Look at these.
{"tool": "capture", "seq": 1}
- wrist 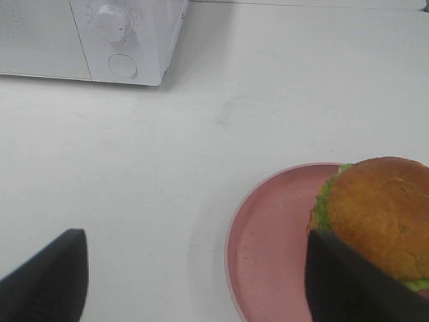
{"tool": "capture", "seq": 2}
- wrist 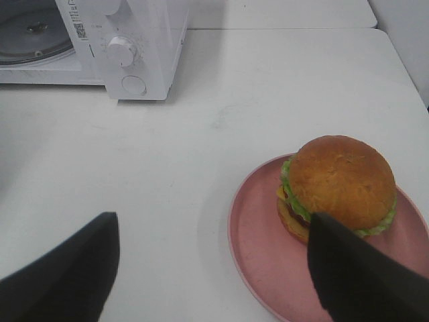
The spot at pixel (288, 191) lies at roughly 13.7 inches from the camera.
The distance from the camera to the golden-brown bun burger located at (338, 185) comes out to 12.1 inches.
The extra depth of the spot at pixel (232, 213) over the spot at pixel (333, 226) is 10.9 inches.
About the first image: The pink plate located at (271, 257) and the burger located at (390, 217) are 4.7 inches apart.
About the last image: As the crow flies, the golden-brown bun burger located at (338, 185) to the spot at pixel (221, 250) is 6.0 inches.
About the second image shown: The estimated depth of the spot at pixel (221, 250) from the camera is 14.9 inches.
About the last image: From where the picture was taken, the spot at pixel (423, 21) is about 21.4 inches away.
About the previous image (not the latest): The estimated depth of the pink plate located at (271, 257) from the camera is 15.1 inches.
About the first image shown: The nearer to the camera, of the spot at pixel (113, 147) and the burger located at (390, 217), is the burger located at (390, 217).
